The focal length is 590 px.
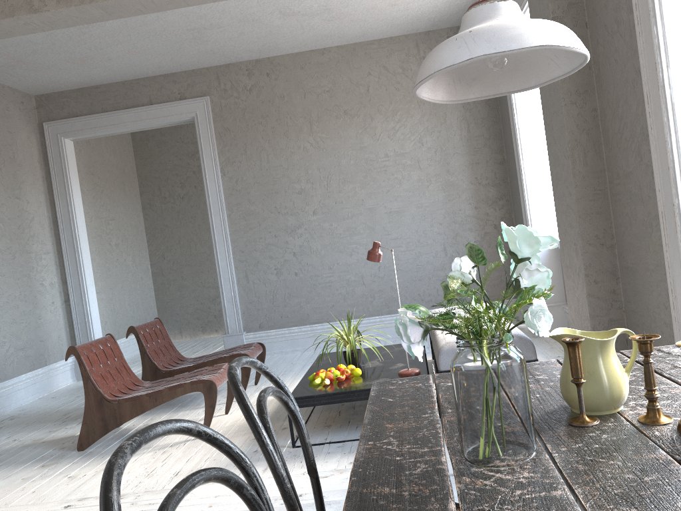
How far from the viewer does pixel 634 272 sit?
3.16m

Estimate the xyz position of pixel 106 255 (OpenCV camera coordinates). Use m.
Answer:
(-3.46, 0.00, 7.87)

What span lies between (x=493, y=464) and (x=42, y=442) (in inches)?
172

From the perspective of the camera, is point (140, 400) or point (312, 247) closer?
point (140, 400)

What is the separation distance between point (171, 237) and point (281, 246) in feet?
10.6

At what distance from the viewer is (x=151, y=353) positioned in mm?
4839

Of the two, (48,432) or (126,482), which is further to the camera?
(48,432)

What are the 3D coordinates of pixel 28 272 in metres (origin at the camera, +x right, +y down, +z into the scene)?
(-3.56, 0.18, 6.22)

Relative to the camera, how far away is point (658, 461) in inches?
37.1

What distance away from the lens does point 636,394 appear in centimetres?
129

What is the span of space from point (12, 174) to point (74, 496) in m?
4.27

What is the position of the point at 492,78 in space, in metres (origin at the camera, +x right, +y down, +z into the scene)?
(0.31, -0.44, 1.46)

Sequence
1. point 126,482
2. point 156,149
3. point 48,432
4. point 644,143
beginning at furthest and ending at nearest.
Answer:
point 156,149
point 48,432
point 126,482
point 644,143

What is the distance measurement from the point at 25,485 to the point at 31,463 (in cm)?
46

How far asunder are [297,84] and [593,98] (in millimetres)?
3898

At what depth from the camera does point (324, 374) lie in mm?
3735

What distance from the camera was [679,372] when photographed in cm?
141

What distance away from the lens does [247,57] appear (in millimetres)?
6445

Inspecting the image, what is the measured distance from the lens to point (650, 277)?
295cm

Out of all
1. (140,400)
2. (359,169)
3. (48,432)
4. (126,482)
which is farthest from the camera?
(359,169)

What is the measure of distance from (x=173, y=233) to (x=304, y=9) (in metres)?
4.81

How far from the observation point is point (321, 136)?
651 cm

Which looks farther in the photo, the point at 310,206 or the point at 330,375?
the point at 310,206
